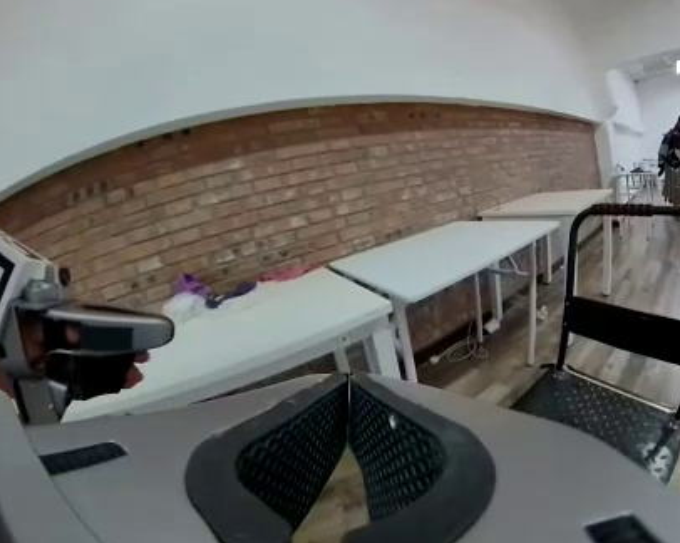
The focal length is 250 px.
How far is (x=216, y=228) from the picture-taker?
938 mm

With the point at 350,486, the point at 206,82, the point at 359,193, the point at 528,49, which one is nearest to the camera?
the point at 206,82

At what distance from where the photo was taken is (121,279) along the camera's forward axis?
82.9 cm

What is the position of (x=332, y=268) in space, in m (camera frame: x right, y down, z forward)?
(-0.030, -0.010, 1.029)

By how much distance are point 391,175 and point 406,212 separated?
200 mm

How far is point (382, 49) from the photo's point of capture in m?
0.904

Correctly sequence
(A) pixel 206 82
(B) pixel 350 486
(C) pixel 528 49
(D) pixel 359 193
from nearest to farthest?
(A) pixel 206 82, (B) pixel 350 486, (D) pixel 359 193, (C) pixel 528 49

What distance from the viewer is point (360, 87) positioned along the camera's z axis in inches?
35.57

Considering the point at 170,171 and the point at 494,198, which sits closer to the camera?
the point at 170,171

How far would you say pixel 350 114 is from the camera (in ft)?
3.441

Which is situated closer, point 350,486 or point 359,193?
point 350,486

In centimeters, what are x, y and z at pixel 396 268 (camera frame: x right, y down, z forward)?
(18.2, -0.7, 80.6)

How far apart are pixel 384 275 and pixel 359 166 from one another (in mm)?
607

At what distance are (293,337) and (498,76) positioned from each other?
6.150 feet

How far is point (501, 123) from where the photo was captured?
1409 millimetres

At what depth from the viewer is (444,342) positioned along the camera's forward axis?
4.797 ft

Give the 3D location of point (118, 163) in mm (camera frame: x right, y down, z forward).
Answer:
(-870, -406, 753)

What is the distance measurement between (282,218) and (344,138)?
1.531 ft

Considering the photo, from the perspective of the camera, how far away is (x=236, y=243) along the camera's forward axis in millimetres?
974

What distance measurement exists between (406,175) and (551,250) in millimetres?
1653

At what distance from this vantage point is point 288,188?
1013 millimetres

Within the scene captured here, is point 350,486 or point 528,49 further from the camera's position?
point 528,49

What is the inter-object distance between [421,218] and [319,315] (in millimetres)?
917
